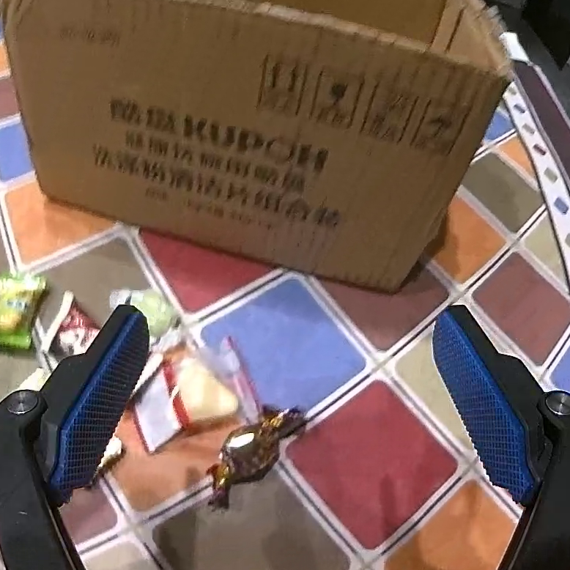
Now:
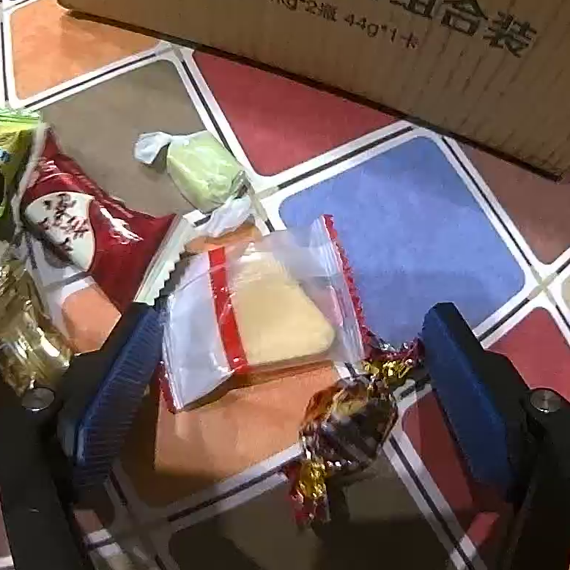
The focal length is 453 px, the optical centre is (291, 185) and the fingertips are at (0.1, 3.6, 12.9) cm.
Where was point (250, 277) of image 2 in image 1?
[187, 372]
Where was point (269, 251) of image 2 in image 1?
[196, 358]
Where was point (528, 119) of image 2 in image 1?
[353, 263]
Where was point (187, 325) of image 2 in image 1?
[152, 401]
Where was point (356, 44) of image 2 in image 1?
[238, 228]
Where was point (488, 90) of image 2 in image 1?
[323, 248]
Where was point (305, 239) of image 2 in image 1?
[217, 351]
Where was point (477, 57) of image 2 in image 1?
[311, 232]
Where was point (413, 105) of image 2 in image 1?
[281, 259]
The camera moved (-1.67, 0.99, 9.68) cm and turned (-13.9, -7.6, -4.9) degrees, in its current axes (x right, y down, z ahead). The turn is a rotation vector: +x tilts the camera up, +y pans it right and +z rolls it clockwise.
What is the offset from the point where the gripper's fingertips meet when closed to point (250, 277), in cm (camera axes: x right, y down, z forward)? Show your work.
In image 1: (187, 372)
Lens distortion: too large to triangulate
Estimated depth ≈ 12.1 cm
Right of the camera = (x − centre x) × depth ÷ focal length = (250 − 291) × 12.1 ÷ 453 = -1.1 cm
Down from the camera = (y − centre y) × depth ÷ focal length = (277 − 185) × 12.1 ÷ 453 = 2.5 cm
From the fingertips = (right, down, depth) − fingertips = (-1.1, 2.5, 12.1) − (0.1, 3.6, 12.9) = (-1.2, -1.1, -0.8) cm
If I closed now, would that point be between the fingertips? maybe
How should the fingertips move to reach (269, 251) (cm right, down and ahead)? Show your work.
In image 1: (196, 358)
Lens distortion: too large to triangulate
Estimated depth ≈ 12.7 cm
Right of the camera = (x − centre x) × depth ÷ focal length = (269 − 291) × 12.7 ÷ 453 = -0.6 cm
Down from the camera = (y − centre y) × depth ÷ focal length = (251 − 185) × 12.7 ÷ 453 = 1.9 cm
From the fingertips = (right, down, depth) − fingertips = (-0.6, 1.9, 12.7) − (0.1, 3.6, 12.9) = (-0.7, -1.7, -0.2) cm
If I closed now, would that point be between the fingertips? maybe
